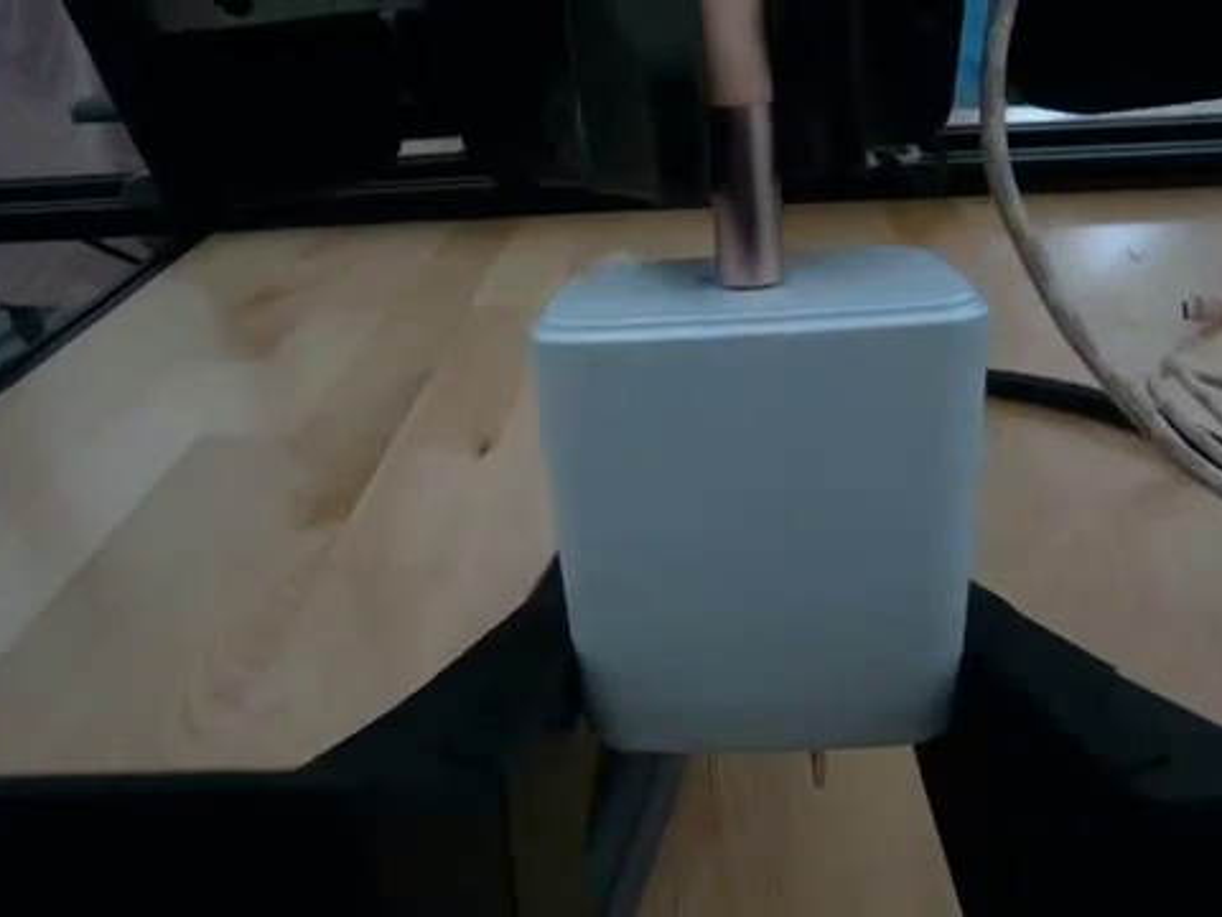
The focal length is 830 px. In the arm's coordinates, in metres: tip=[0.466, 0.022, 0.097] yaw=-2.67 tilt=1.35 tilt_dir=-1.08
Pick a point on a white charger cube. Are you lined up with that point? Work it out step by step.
White charger cube: pixel (767, 510)
Where the gripper would land if lowered straight down: (750, 603)
Error right in the picture ≈ -0.001 m
Error up in the picture ≈ -0.023 m (as if seen from straight overhead; perspective puts the point's pixel above the landing spot)
Picture right, in the arm's axes = (cos(yaw), sin(yaw)) = (cos(-2.67), sin(-2.67)) = (-0.891, -0.454)
Picture up, in the arm's axes = (-sin(yaw), cos(yaw)) = (0.454, -0.891)
Move = error right × picture right + error up × picture up = -0.001 × (-0.891, -0.454) + (-0.023) × (0.454, -0.891) = (-0.010, 0.021) m
Goal = tip + move = (0.466, 0.022) + (-0.010, 0.021) = (0.456, 0.043) m
Distance to move = √((-0.010)² + 0.021²) = 0.023 m
Lined up (within 0.02 m)? 0.023 ≥ 0.02, so no
